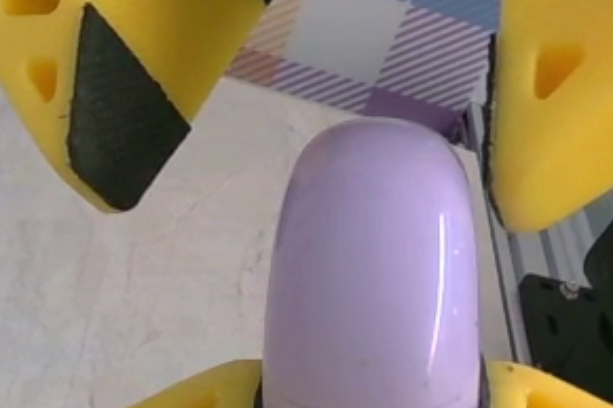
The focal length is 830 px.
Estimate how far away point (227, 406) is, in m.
0.077
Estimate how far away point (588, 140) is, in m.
0.087
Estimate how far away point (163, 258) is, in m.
0.495
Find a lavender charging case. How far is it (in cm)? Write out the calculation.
Location: (366, 311)
Edges: (263, 356), (478, 356)
Size in pixels = 478 - 263 = 215 px
True size ≈ 1.9 cm
Distance = focal length * true size / size in pixels = 830 * 1.9 / 215 = 7.3 cm
